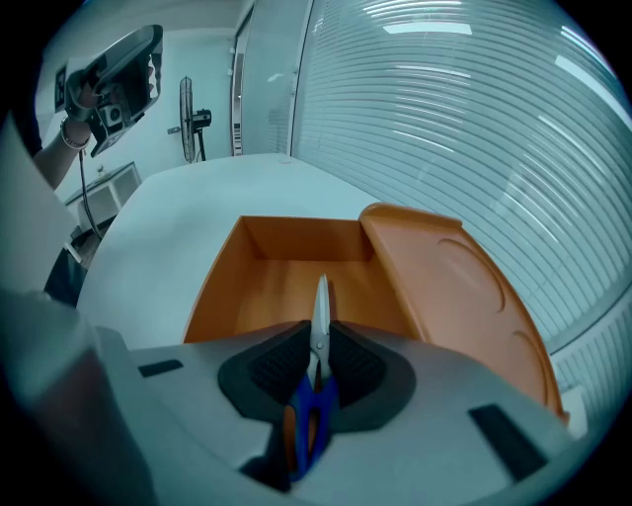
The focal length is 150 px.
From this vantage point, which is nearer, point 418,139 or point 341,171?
point 418,139

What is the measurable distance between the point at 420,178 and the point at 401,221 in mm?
269

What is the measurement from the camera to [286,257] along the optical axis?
6.20 inches

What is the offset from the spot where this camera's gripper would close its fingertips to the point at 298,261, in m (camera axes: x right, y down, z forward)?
(-0.016, -0.038, 0.056)

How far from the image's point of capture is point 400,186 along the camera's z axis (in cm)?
33.8

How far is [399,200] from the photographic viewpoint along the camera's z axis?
353mm

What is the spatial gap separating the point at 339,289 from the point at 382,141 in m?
0.40

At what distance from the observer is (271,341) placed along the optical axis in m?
0.07

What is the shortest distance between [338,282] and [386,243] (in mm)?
67

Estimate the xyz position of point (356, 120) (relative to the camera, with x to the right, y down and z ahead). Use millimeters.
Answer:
(111, -374, 349)

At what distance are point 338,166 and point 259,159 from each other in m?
0.32

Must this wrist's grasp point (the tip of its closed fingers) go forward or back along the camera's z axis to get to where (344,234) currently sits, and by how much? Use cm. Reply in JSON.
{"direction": "forward", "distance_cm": 3.8}

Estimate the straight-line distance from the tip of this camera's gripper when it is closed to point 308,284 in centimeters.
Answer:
4.2

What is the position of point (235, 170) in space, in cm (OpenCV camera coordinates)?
(-25.7, -23.7, 39.1)

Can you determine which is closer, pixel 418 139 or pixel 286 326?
pixel 286 326

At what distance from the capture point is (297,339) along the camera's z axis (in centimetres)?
8.7

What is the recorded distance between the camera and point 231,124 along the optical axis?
1352 millimetres

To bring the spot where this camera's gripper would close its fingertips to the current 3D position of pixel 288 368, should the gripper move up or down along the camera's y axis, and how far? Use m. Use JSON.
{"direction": "down", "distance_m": 0.021}

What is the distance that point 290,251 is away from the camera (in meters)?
0.15

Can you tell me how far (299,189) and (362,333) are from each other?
325 mm

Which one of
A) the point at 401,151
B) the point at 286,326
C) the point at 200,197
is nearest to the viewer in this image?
the point at 286,326

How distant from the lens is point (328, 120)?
0.42 m

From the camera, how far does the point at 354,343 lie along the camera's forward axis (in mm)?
75

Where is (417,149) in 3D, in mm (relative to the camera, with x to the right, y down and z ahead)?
(228, -228, 271)

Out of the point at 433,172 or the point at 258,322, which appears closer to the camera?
the point at 258,322

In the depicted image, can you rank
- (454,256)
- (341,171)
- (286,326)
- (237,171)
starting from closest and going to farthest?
1. (286,326)
2. (454,256)
3. (237,171)
4. (341,171)

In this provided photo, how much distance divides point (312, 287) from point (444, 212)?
1.123 feet
